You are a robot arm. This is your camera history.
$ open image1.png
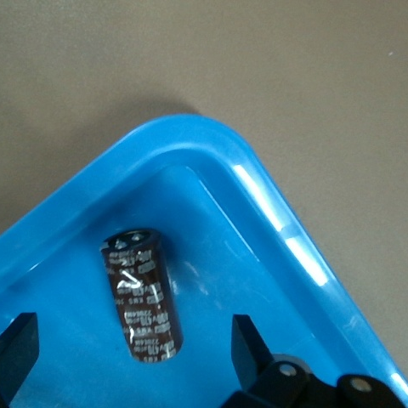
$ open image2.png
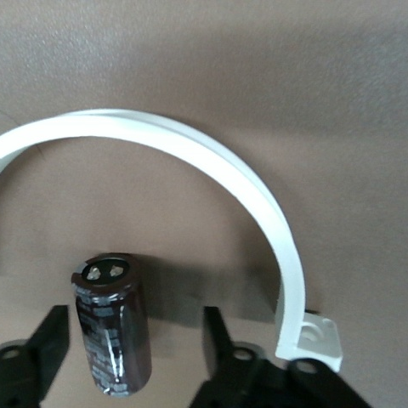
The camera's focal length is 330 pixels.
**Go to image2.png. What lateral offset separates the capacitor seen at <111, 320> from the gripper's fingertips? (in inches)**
left: 0.3 in

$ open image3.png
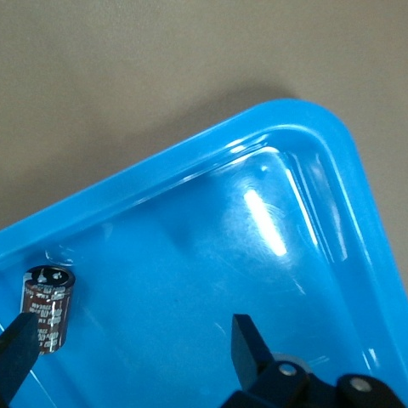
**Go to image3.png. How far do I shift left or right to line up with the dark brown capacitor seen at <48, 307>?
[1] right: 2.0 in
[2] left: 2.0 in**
2

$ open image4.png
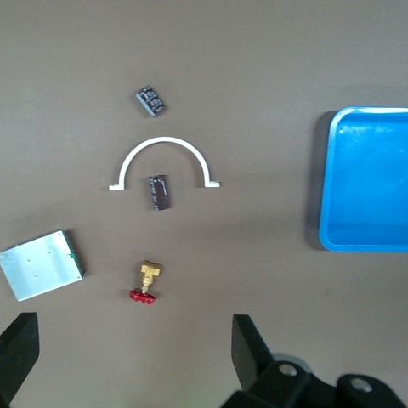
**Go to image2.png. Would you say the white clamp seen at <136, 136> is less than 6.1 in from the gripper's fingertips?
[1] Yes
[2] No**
1

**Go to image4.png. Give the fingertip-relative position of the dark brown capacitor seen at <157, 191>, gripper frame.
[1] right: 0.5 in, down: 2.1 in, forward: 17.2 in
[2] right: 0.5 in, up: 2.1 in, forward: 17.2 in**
2

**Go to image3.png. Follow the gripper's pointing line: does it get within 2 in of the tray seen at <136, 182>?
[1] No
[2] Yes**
1

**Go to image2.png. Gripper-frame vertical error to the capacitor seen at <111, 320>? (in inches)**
up: 0.7 in

